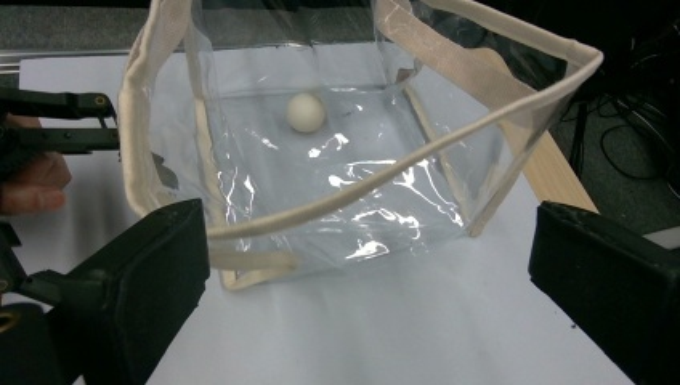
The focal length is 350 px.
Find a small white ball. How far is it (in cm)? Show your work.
Position in the image: (307, 113)
Endpoints: (287, 113), (324, 113)
Span in pixels = 324 - 287 = 37 px
Actual span ~ 4.0 cm
Distance from the camera = focal length * actual span / span in pixels = 350 * 4.0 / 37 = 37.8 cm
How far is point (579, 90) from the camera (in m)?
1.337
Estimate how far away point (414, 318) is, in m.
0.303
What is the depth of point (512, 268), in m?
0.341
